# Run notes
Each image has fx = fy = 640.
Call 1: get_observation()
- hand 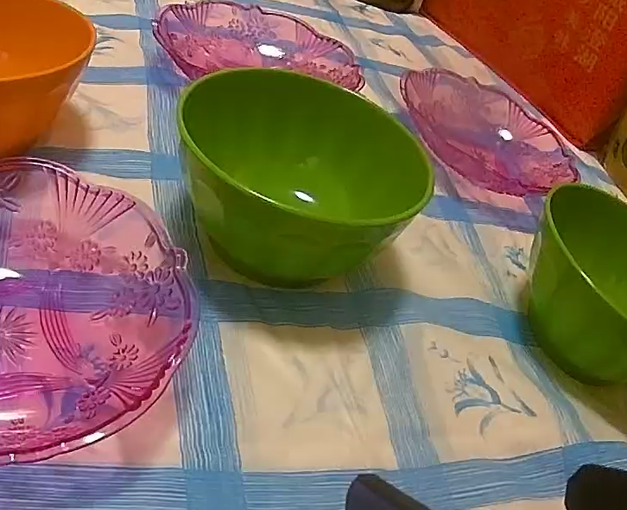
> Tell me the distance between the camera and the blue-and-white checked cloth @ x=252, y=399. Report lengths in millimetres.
306
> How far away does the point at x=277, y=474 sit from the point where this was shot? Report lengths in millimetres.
280
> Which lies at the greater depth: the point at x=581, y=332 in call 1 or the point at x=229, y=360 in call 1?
point at x=581, y=332 in call 1
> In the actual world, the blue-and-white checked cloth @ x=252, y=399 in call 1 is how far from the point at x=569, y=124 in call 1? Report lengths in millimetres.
583
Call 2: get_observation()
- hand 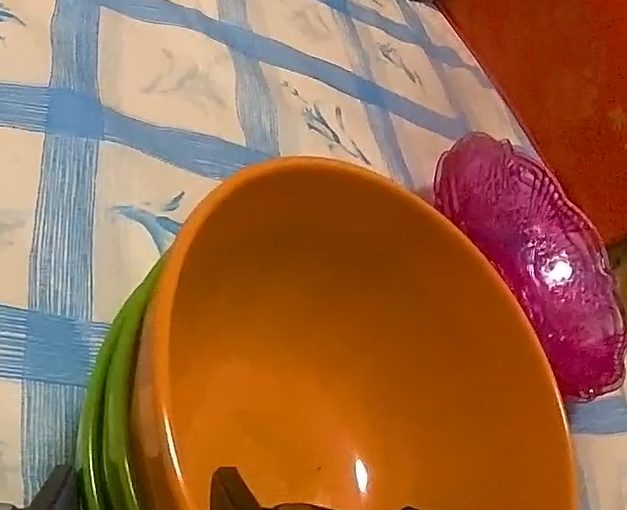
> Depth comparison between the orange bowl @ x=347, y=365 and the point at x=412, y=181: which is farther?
point at x=412, y=181
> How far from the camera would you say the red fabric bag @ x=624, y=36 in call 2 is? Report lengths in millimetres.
531
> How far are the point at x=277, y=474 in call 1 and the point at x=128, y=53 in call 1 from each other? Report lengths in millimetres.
385
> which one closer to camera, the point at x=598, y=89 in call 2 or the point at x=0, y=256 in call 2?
point at x=0, y=256 in call 2
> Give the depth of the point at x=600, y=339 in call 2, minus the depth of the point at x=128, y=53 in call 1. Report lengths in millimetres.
-105
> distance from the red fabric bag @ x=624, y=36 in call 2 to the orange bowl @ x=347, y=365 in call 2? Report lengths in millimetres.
494
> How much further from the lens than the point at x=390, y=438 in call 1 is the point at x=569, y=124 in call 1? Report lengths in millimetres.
402
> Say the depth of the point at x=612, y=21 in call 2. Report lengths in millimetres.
537
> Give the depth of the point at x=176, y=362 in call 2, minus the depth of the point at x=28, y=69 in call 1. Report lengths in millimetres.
-233
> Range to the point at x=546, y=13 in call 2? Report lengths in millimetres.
587
